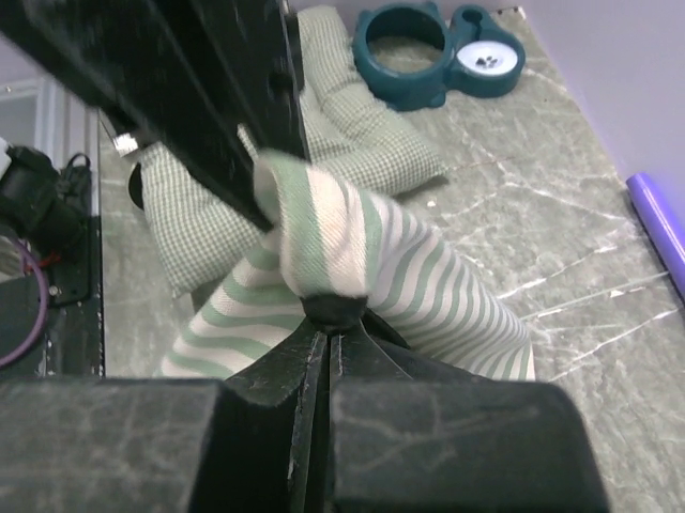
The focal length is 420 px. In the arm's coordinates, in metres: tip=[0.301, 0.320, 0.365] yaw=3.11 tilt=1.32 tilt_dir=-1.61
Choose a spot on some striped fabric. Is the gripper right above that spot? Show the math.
Striped fabric: pixel (344, 239)
Where the gripper would land: (335, 306)
Error right in the picture: about 0.004 m
Error up in the picture: about 0.009 m
Picture right, in the arm's axes = (cos(yaw), sin(yaw)) = (cos(3.11), sin(3.11)) = (-1.000, 0.032)
Picture up, in the arm's axes = (-sin(yaw), cos(yaw)) = (-0.032, -1.000)
Move = error right * picture right + error up * picture up = 0.004 * (-1.000, 0.032) + 0.009 * (-0.032, -1.000) = (-0.004, -0.009) m
Target = tip + move = (0.301, 0.320) + (-0.004, -0.009) = (0.297, 0.311) m
Length of the move = sqrt((-0.004)^2 + (-0.009)^2) = 0.010 m
Lined up (within 0.02 m)? 0.010 < 0.02, so yes
